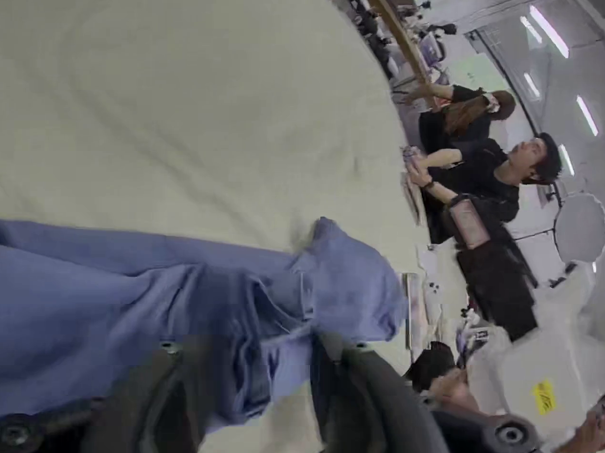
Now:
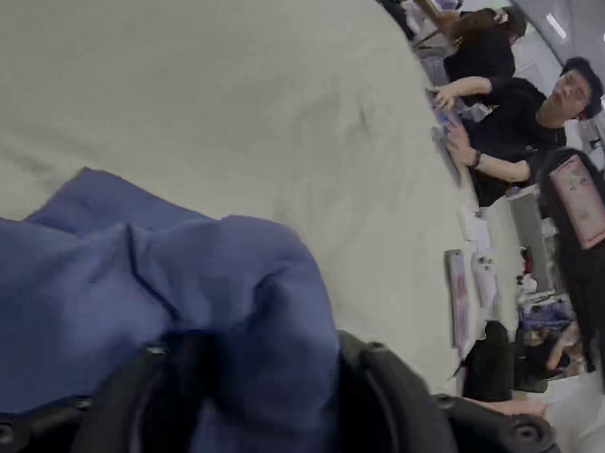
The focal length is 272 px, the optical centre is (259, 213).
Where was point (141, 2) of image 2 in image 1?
[229, 49]
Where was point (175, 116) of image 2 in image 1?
[260, 156]
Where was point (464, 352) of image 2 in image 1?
[414, 355]
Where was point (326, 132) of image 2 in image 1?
[337, 177]
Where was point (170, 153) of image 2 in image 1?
[259, 182]
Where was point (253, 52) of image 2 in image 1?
[297, 109]
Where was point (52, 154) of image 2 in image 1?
[191, 169]
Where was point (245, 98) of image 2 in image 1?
[295, 147]
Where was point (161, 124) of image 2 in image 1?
[253, 161]
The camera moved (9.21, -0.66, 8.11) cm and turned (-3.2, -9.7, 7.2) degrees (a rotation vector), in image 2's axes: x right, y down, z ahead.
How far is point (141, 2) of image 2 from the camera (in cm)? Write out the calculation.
Same point in image 1: (229, 49)
Lens distortion: too large to triangulate
Estimated depth ≈ 17.8 cm
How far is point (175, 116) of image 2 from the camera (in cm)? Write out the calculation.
Same point in image 1: (260, 156)
Lens distortion: too large to triangulate
Estimated depth ≈ 16.9 cm
